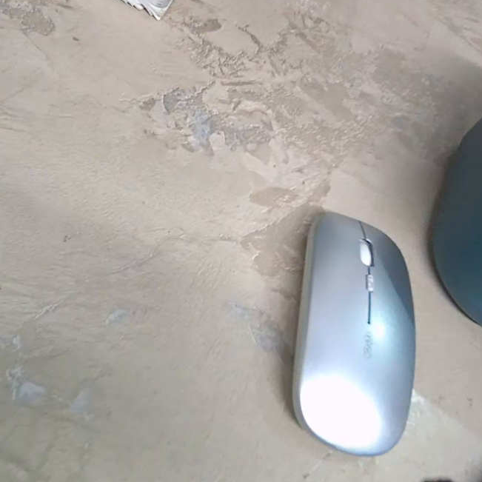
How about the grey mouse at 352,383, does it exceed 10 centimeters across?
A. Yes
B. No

B. No

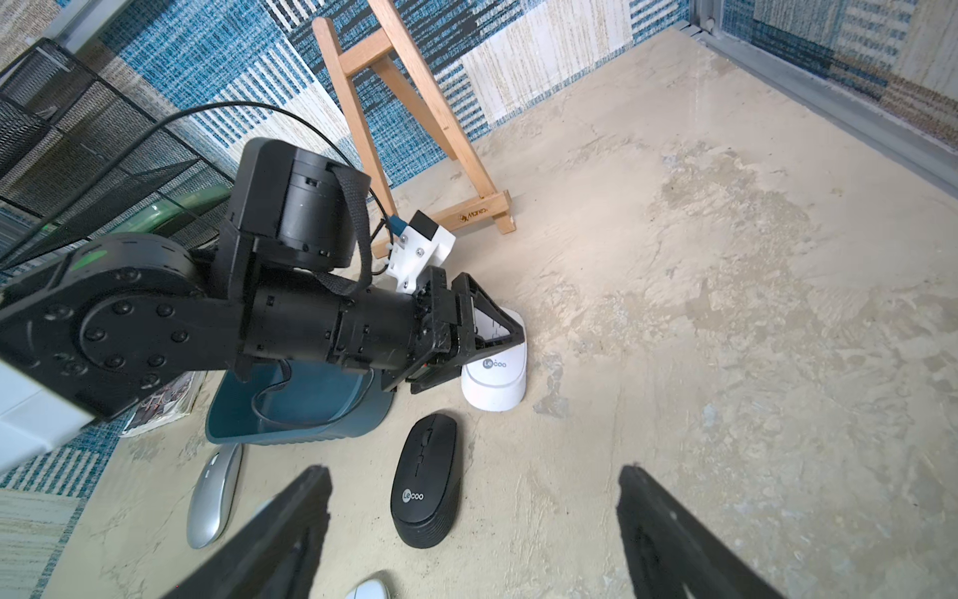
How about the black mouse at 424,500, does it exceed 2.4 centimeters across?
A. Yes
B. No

A. Yes

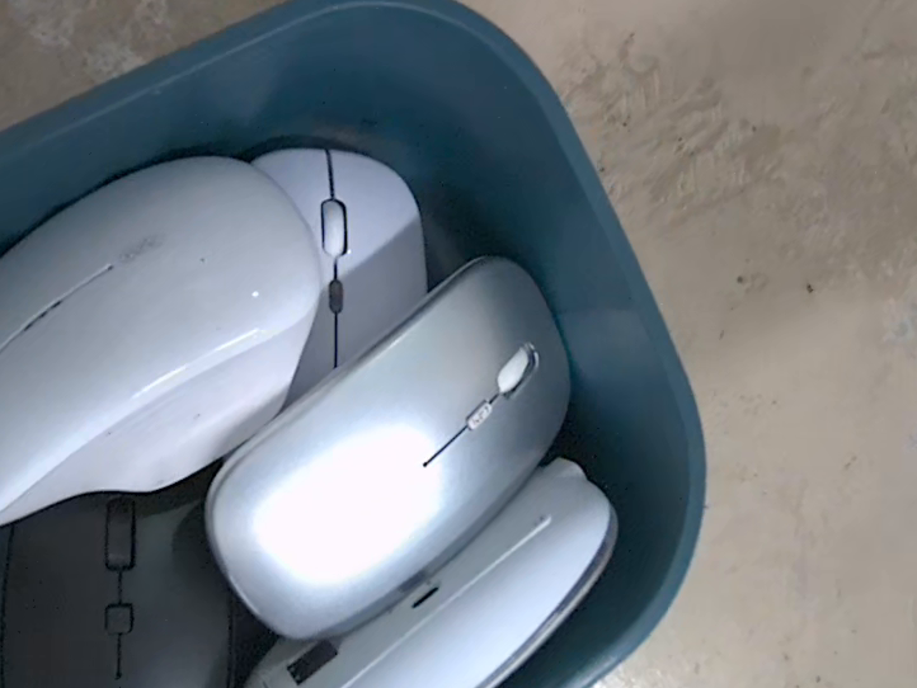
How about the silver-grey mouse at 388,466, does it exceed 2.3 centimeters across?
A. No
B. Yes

B. Yes

